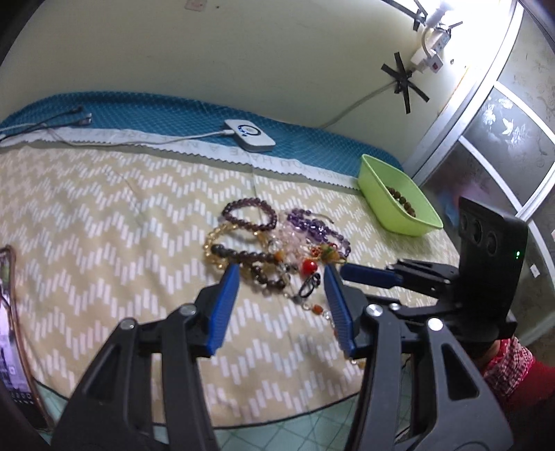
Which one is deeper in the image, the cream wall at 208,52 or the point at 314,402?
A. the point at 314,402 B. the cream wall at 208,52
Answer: B
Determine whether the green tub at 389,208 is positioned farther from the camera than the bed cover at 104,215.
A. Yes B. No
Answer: A
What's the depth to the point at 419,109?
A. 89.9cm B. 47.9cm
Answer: B
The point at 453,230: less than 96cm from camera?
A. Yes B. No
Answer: A
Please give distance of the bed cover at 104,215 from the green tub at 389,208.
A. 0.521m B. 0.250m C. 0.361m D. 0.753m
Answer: C
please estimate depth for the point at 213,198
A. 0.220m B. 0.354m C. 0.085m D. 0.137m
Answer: A
